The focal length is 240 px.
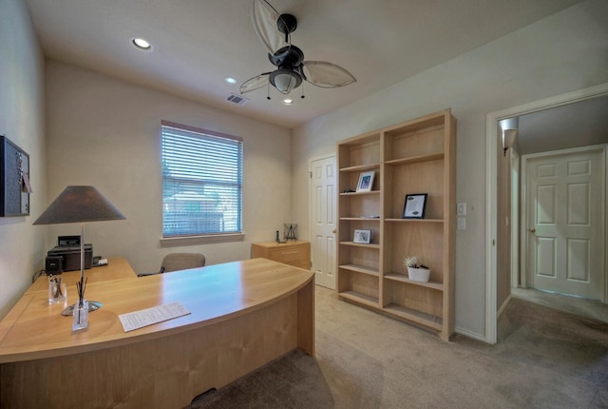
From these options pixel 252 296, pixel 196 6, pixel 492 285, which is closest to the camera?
pixel 252 296

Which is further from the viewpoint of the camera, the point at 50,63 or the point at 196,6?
the point at 50,63

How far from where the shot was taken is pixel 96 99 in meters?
2.85

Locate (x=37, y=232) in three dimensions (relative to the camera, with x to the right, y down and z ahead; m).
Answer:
(-2.51, 0.26, 2.27)

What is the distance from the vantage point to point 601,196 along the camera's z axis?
3314mm

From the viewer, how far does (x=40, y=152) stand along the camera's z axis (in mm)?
2359

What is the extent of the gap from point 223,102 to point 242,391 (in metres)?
3.49

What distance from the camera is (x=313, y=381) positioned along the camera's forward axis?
179 centimetres

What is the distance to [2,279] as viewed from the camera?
4.68 ft

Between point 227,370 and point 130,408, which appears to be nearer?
point 130,408

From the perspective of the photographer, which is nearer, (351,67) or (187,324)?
(187,324)

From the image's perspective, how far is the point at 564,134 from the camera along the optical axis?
130 inches

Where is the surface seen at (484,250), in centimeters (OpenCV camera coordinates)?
(178, 45, 237)

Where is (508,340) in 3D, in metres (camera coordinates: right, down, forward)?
(2.01, 1.33, 2.37)

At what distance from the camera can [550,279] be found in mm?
3768

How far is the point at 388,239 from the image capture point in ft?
9.76

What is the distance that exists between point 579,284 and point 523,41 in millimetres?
3581

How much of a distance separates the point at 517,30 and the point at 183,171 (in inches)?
160

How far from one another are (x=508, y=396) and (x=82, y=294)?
105 inches

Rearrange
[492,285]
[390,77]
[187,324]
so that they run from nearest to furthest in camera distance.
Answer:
[187,324], [492,285], [390,77]

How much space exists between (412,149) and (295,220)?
2505mm

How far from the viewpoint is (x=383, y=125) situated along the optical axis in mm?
3225

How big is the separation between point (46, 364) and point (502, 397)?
266 cm
